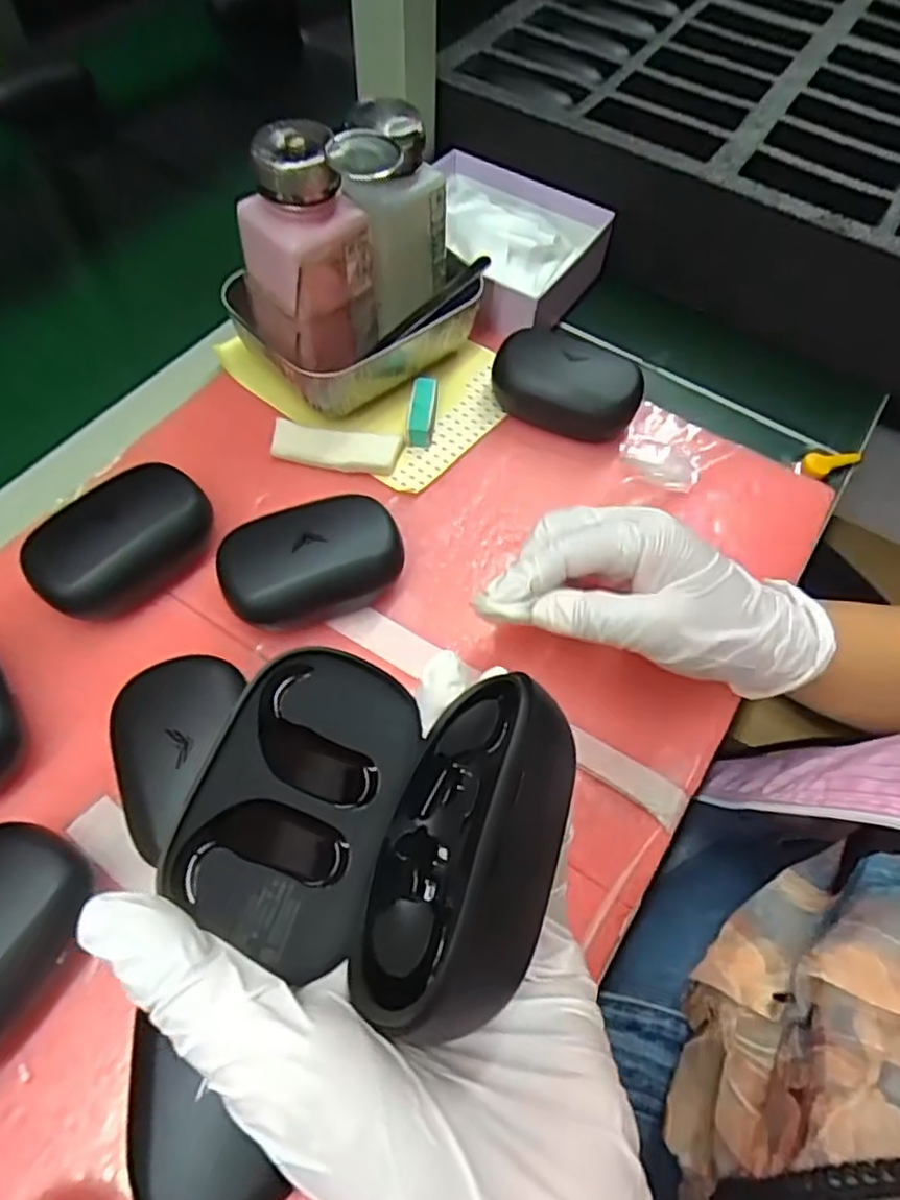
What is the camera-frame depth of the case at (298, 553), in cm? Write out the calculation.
Opposite edges: (220, 590), (400, 533)
Real span across the view ~ 9.1 cm
Span in the image = sqrt((400 - 220)**2 + (590 - 533)**2) = 189 px
Focal length ~ 680 px
Distance from the camera = focal length * real span / span in the image = 680 * 9.1 / 189 = 32.7 cm
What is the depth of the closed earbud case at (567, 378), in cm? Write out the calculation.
Opposite edges: (495, 356), (634, 415)
Real span across the view ~ 8.8 cm
Span in the image = sqrt((634 - 495)**2 + (415 - 356)**2) = 151 px
Distance from the camera = focal length * real span / span in the image = 680 * 8.8 / 151 = 39.6 cm
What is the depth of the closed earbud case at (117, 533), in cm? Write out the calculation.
Opposite edges: (42, 599), (200, 487)
Real span across the view ~ 9.3 cm
Span in the image = sqrt((200 - 42)**2 + (599 - 487)**2) = 194 px
Distance from the camera = focal length * real span / span in the image = 680 * 9.3 / 194 = 32.6 cm
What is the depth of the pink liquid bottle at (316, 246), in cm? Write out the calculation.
Opposite edges: (288, 119), (324, 373)
Real span across the view ~ 13.1 cm
Span in the image = sqrt((324 - 288)**2 + (373 - 119)**2) = 257 px
Distance from the camera = focal length * real span / span in the image = 680 * 13.1 / 257 = 34.7 cm
